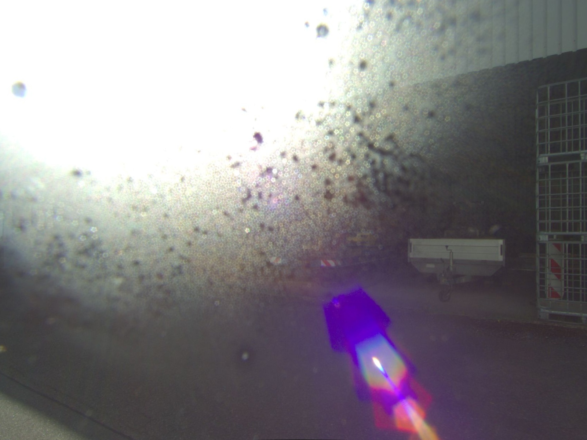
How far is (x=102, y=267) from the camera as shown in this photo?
1341 centimetres

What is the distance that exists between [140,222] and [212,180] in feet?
17.2

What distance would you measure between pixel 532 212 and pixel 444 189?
13.9ft

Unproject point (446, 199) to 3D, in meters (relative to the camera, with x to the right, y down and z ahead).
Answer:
(8.35, -1.06, 19.54)

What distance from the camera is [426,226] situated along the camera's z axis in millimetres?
20060

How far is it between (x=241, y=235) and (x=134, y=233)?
9786 mm

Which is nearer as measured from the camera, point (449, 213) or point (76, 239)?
point (76, 239)

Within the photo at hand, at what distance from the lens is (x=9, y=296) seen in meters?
8.03

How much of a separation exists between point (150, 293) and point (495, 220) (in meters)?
16.9

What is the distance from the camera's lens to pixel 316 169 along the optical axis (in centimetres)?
1964

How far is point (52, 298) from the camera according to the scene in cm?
779

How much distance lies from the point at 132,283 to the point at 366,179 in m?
14.9

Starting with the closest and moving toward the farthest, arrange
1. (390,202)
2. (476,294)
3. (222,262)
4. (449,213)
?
(476,294) < (222,262) < (449,213) < (390,202)

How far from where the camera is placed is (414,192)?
20.5 metres

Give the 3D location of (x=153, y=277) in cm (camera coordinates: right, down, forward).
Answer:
(-402, 160, 1039)

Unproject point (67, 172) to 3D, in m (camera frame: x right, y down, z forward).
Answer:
(-14.98, -3.01, 24.20)

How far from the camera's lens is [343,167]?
62.0 feet

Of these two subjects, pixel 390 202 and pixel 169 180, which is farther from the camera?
pixel 169 180

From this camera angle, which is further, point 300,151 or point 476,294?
point 300,151

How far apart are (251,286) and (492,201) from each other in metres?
15.2

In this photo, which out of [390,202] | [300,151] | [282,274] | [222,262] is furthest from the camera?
[390,202]

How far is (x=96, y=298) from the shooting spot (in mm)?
7683

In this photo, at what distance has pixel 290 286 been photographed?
8.69 m
